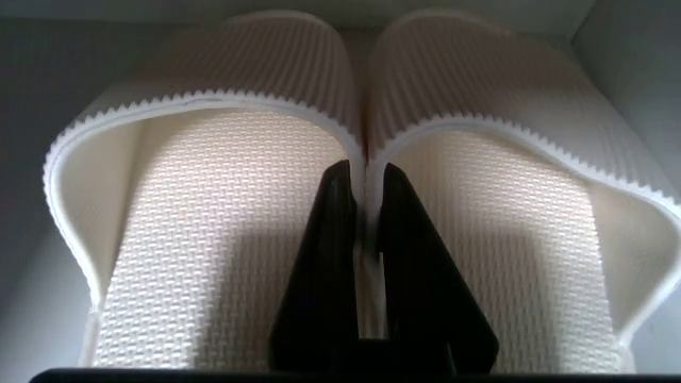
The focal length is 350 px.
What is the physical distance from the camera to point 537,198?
0.199 metres

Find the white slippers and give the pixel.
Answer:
(213,213)

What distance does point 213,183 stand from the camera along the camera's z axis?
0.187m

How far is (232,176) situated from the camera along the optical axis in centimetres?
18.7

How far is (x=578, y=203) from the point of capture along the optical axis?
19.5cm

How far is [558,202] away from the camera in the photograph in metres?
0.196

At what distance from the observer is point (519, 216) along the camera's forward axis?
0.193 m
